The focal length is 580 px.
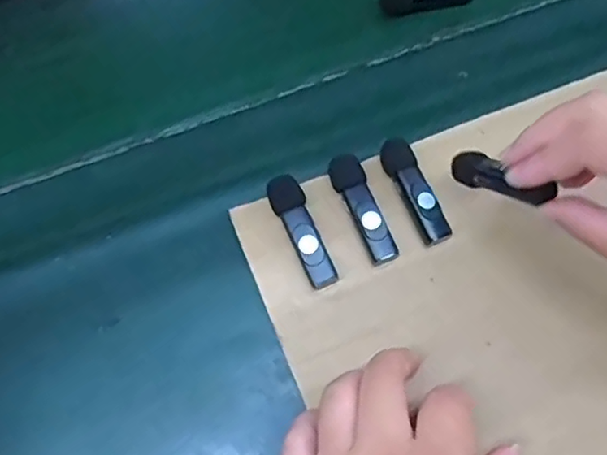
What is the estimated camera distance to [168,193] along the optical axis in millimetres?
338

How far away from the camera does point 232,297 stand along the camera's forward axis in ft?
1.032

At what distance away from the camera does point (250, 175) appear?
0.342 metres

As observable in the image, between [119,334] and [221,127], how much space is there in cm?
14.0

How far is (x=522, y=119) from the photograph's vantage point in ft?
1.157

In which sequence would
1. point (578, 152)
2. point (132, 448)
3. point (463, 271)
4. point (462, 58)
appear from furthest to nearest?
point (462, 58) > point (463, 271) > point (132, 448) > point (578, 152)

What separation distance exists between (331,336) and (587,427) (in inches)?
5.30

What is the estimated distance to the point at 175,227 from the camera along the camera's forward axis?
32.9 cm

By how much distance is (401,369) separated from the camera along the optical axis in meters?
0.264

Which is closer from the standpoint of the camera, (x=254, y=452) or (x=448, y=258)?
(x=254, y=452)

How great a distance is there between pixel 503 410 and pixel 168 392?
0.563 ft

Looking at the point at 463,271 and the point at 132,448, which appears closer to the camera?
the point at 132,448

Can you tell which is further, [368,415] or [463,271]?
[463,271]

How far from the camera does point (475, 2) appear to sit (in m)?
0.411

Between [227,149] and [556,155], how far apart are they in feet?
0.614

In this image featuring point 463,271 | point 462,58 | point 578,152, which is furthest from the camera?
point 462,58

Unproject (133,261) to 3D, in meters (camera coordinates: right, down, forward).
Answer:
(-0.095, 0.019, 0.322)

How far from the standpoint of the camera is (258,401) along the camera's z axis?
11.62 inches

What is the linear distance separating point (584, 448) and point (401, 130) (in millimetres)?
198

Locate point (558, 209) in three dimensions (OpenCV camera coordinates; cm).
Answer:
(11.5, -0.8, 26.2)

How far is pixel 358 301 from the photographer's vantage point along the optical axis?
314mm

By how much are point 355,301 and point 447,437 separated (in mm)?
101

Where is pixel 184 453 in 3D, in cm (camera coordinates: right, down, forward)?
(-5.9, 11.3, 28.8)
